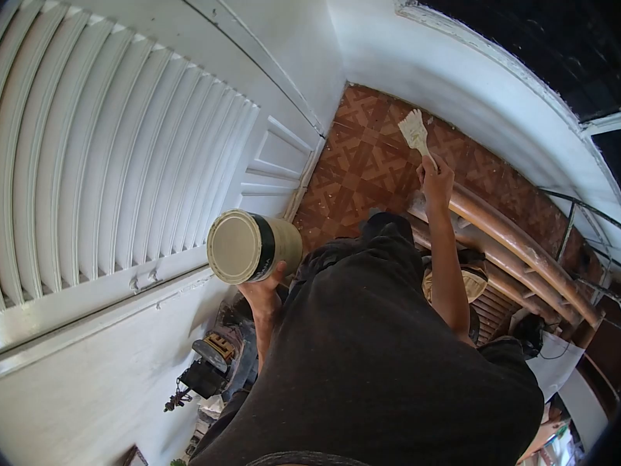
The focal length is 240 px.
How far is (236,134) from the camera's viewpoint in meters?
0.571

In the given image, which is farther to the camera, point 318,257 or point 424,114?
point 424,114

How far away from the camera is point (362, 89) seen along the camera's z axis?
4.102 ft

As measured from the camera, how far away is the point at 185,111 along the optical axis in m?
0.373

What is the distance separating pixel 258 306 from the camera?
0.388 m

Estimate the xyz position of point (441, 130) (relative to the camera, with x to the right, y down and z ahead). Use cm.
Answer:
(79.7, -61.1, 118.5)

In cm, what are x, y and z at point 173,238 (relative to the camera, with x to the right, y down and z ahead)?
(-33.7, 1.5, 52.0)

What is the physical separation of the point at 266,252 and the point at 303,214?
1.135m

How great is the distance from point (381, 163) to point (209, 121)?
108.7 cm

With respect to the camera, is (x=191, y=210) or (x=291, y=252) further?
(x=191, y=210)

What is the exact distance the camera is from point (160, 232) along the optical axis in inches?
18.31

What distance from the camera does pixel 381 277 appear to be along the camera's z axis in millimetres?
369

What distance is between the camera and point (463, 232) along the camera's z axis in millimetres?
812

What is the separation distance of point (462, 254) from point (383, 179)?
2.148 feet

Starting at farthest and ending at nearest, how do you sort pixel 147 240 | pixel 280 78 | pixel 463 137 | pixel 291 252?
1. pixel 463 137
2. pixel 280 78
3. pixel 147 240
4. pixel 291 252

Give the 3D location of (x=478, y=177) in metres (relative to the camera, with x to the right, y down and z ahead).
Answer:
(1.029, -0.332, 1.165)

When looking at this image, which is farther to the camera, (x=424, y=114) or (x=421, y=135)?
(x=424, y=114)

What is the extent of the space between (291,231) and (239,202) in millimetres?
446

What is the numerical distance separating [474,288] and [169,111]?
3.702ft

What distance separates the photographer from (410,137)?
486mm

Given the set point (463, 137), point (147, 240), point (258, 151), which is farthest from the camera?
point (463, 137)

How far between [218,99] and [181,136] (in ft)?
0.399

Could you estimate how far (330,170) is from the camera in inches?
54.48
